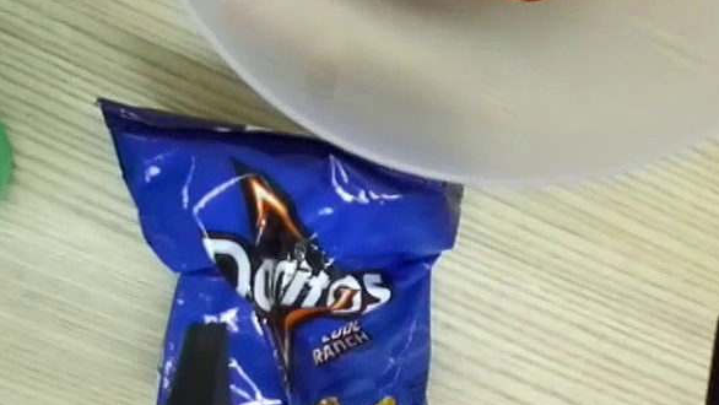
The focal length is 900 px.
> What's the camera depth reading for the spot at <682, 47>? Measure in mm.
267 millimetres
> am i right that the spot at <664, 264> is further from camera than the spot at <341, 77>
yes
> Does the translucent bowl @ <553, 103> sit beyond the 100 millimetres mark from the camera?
yes
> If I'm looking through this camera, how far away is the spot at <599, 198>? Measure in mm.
333 millimetres
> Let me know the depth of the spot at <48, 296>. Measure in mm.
320 millimetres
